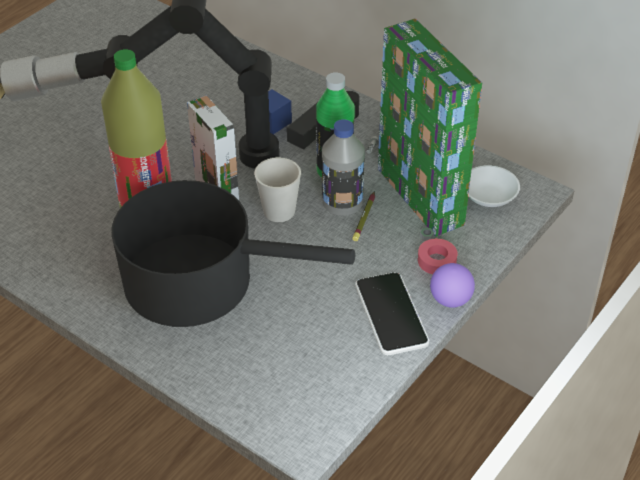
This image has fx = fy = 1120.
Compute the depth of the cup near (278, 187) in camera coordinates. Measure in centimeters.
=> It's 174cm away.
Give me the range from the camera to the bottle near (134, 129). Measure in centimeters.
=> I'd say 165cm.
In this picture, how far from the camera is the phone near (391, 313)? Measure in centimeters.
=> 166cm from the camera.
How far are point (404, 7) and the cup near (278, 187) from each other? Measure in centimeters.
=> Somewhere around 60cm.
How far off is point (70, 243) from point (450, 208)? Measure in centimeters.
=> About 60cm apart.
